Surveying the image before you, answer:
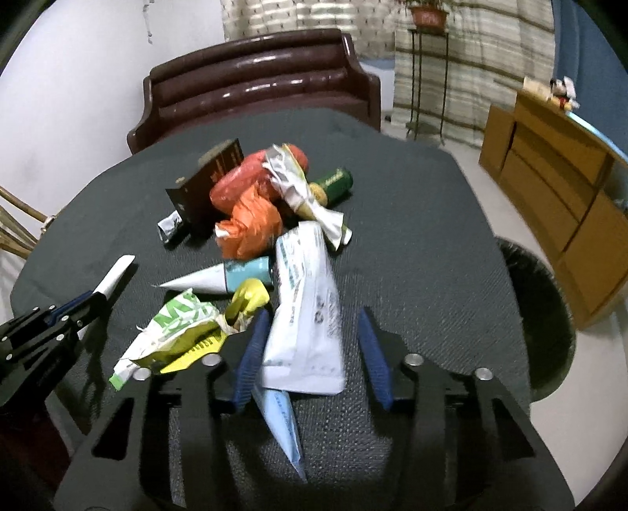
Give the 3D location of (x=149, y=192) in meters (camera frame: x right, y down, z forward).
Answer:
(-0.225, -0.084, 0.266)

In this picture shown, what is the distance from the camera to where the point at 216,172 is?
0.182 meters

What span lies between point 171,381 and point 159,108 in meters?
2.308

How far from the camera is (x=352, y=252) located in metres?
0.160

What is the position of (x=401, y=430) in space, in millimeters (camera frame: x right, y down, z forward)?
(39, 79, 83)

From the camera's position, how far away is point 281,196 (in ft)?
0.556

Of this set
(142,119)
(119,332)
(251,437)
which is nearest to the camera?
(251,437)

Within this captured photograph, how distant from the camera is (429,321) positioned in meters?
0.119

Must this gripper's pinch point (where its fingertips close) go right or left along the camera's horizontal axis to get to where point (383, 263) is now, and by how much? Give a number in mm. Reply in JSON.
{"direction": "right", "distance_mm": 42}

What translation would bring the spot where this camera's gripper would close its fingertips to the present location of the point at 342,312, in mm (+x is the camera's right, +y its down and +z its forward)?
(13, -5, 1)

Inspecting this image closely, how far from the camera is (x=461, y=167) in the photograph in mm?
1334

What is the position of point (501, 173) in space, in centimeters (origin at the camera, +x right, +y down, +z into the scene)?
(112.1, -48.8, 107.9)

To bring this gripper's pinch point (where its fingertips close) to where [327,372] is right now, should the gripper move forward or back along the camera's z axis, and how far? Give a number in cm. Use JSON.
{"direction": "back", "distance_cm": 4.1}

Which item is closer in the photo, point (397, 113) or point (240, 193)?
point (240, 193)

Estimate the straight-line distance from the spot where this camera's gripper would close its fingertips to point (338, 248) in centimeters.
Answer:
5.5

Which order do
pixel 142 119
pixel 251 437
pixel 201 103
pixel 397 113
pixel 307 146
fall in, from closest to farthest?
pixel 251 437 → pixel 307 146 → pixel 142 119 → pixel 201 103 → pixel 397 113

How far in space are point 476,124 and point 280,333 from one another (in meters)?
2.099

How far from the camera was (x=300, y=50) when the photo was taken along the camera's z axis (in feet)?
4.797

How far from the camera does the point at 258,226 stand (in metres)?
0.143

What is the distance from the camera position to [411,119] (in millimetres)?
1610

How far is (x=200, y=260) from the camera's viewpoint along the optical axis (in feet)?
0.552

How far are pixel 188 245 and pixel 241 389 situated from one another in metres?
0.151

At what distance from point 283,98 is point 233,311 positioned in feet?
6.409

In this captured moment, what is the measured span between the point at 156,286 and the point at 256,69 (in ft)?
6.798

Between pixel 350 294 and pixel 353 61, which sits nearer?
pixel 350 294

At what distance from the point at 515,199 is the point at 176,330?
1.518 metres

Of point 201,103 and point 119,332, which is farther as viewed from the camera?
point 201,103
